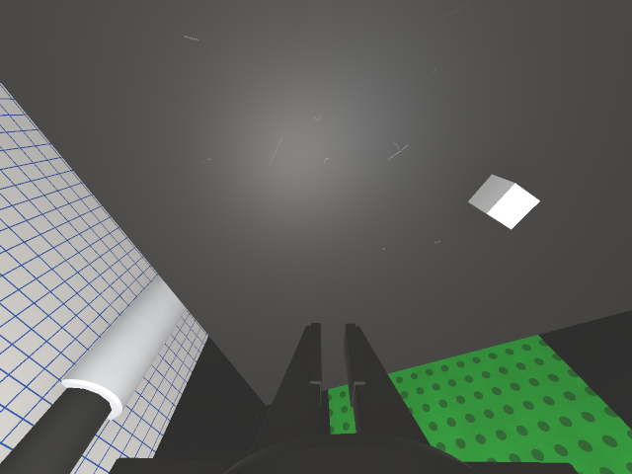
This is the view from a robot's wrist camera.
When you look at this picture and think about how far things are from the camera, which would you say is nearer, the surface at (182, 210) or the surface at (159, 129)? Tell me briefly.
The surface at (159, 129), it seems.
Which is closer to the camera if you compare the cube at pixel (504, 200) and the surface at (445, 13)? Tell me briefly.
Closer: the surface at (445, 13)
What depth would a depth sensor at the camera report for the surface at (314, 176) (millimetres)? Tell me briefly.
Depth: 220 mm.
